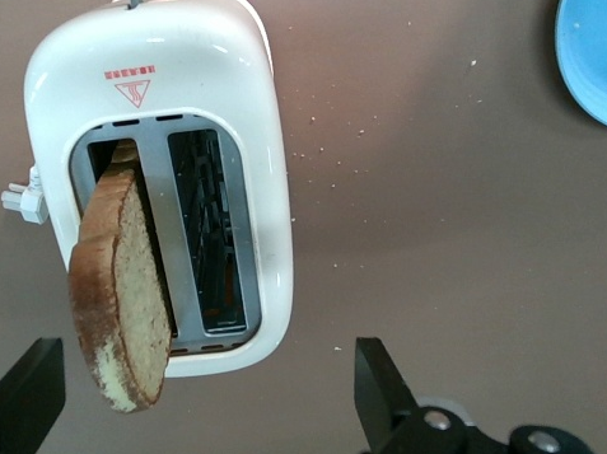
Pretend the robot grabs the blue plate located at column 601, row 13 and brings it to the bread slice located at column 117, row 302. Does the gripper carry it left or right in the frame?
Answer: left
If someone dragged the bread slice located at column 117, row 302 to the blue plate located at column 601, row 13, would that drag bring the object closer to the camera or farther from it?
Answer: farther
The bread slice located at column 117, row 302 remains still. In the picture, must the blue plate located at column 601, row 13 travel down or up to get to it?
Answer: down
